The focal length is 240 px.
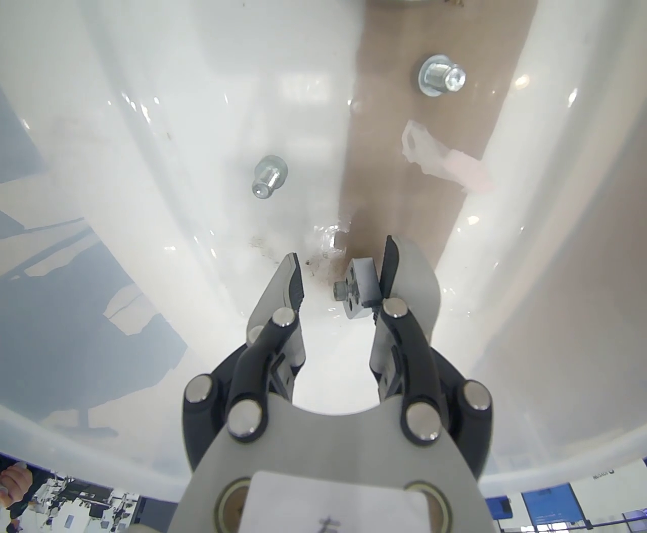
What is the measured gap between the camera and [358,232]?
0.430 feet

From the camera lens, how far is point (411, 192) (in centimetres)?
11.8

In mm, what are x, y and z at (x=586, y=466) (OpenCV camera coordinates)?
(113, 97, 95)

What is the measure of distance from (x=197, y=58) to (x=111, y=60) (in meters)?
0.032

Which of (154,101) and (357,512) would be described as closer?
(357,512)

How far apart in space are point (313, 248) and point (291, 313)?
53mm

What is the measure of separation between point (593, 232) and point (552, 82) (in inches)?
3.53

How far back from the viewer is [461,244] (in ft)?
0.460

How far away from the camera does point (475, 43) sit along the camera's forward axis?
0.082m

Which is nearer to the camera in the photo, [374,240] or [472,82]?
[472,82]

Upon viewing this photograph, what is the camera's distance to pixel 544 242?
140 mm

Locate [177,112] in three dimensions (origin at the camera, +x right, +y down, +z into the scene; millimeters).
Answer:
(-61, -54, 90)

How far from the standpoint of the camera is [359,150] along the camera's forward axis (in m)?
0.104

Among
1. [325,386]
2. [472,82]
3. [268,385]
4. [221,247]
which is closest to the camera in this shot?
[268,385]

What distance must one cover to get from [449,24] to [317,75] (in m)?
0.048

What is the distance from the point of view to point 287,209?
0.120 meters

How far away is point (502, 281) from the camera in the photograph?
161 mm

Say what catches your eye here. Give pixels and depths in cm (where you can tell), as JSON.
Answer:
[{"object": "clear plastic bin", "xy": [152, 125]}, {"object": "brown strip", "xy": [405, 202], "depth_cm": 12.1}]
